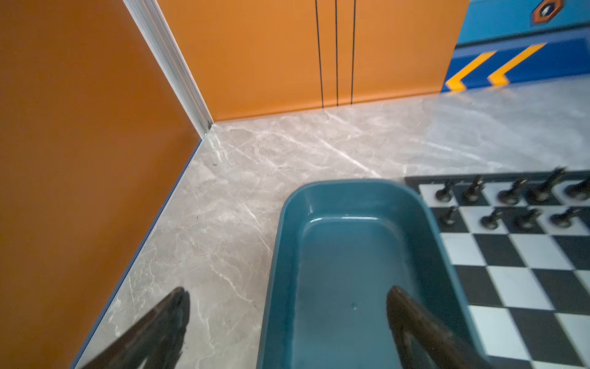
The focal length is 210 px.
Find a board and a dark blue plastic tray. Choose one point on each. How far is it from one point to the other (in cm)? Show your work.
Board: pixel (523, 272), depth ≈ 20.6 cm
Dark blue plastic tray: pixel (359, 241), depth ≈ 27.4 cm
Difference across the image ≈ 14.0 cm
Depth difference = 27.4 − 20.6 = 6.8 cm
Distance = √(difference across the image² + depth difference²) = √(14.0² + 6.8²) = 15.6 cm
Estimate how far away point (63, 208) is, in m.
0.268
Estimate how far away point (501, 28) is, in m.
0.401
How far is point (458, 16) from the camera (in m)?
0.394
